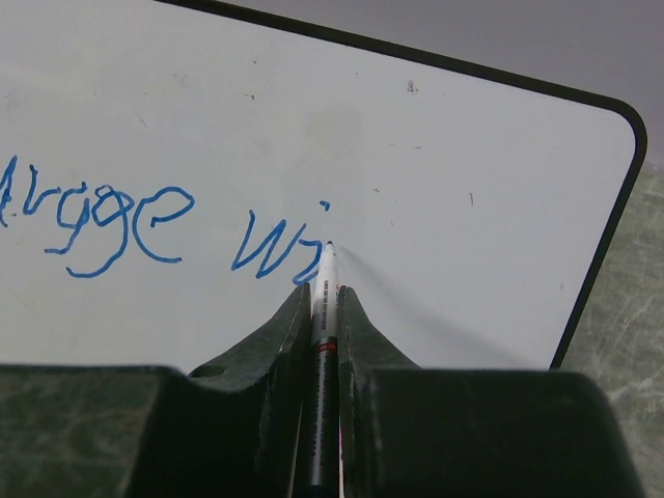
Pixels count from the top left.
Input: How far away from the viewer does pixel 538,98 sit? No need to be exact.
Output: roughly 8in
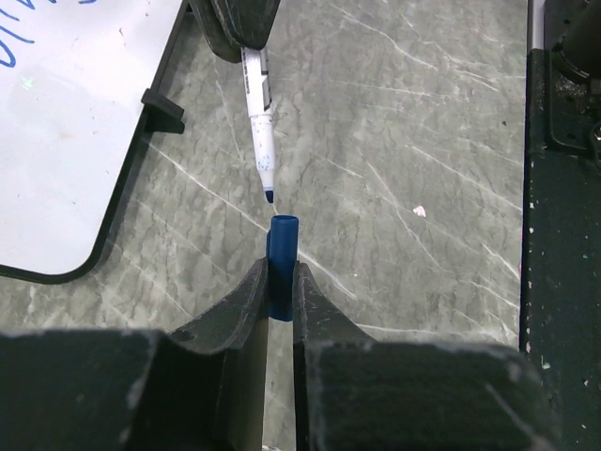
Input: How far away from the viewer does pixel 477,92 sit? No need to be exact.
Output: roughly 12in
